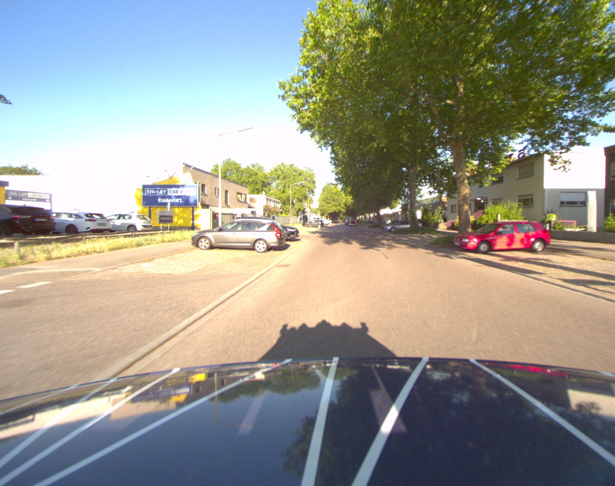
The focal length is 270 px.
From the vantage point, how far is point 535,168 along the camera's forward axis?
23.9 m

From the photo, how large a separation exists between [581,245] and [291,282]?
15463 mm

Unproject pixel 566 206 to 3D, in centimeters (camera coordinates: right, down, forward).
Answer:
(2496, -343, 2270)

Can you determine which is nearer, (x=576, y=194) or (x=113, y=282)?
(x=113, y=282)

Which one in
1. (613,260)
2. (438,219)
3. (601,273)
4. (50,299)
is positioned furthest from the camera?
(438,219)

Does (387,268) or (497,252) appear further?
(497,252)

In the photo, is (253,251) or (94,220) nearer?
(253,251)

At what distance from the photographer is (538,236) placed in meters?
10.9

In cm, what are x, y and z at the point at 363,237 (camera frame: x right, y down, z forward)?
(457, -49, 2093)

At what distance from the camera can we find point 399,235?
23394 millimetres

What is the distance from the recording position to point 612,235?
1253cm

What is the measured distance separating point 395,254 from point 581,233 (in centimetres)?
1295

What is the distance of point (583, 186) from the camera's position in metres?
22.3

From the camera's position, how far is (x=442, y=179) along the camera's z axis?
83.1 ft

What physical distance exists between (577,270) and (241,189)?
4836cm

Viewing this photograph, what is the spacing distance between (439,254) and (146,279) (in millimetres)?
11031

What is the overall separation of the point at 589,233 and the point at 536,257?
857cm

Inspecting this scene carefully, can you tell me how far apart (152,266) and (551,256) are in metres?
15.4

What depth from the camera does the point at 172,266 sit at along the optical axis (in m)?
9.79

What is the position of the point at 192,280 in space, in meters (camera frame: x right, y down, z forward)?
(-3.14, 1.01, 7.92)

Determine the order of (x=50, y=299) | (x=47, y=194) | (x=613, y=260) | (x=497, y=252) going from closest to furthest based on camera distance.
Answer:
(x=50, y=299) → (x=613, y=260) → (x=497, y=252) → (x=47, y=194)

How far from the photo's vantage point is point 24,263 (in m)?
9.58

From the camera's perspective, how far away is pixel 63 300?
242 inches
